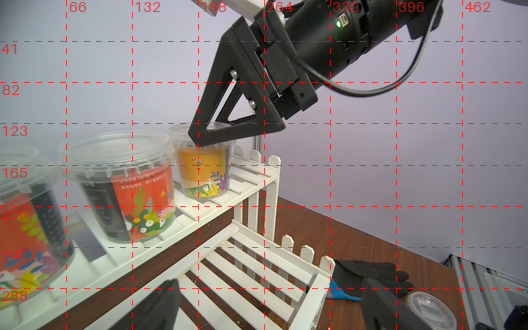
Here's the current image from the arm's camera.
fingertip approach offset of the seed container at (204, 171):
0.101 metres.
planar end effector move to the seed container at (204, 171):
Left 0.058 metres, then up 0.013 metres.
